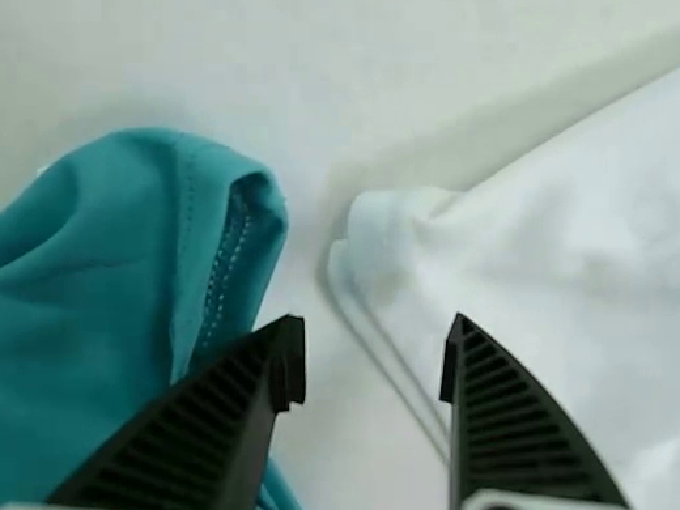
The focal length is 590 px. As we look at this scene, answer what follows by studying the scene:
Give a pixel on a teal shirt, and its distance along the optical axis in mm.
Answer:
[83, 290], 138 mm

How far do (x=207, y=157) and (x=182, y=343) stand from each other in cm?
3.8

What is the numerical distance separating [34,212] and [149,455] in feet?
0.241

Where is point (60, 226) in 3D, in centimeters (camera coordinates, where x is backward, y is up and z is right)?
(-13.2, 0.6, -6.3)

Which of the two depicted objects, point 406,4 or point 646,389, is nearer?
point 406,4

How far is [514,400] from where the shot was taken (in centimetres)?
10.0

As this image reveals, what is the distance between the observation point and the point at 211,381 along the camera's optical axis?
10.6 cm

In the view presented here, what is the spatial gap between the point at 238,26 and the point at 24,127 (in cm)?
5.7

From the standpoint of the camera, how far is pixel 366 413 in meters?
0.174

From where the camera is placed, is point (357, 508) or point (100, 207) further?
point (357, 508)

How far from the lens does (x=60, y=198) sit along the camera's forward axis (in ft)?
0.428

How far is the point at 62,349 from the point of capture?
139mm

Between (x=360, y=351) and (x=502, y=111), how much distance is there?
73 millimetres

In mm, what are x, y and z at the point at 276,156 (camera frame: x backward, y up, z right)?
(-143, 24, -15)

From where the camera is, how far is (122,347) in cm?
14.2

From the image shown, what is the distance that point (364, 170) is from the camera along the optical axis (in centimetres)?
14.4

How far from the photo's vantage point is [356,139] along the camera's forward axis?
0.464 feet
